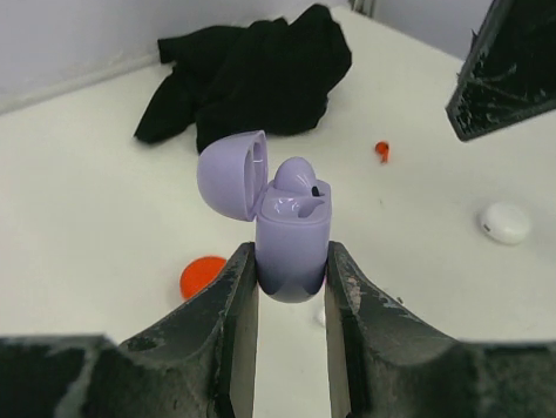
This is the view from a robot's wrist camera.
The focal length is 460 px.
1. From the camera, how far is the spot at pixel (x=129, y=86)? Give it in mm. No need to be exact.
around 613 mm
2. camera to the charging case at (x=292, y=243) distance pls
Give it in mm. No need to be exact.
around 116 mm
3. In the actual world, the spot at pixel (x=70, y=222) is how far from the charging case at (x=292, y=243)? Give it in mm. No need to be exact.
around 379 mm
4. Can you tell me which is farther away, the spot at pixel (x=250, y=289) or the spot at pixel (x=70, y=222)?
the spot at pixel (x=70, y=222)
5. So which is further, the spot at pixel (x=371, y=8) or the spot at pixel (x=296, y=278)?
the spot at pixel (x=371, y=8)
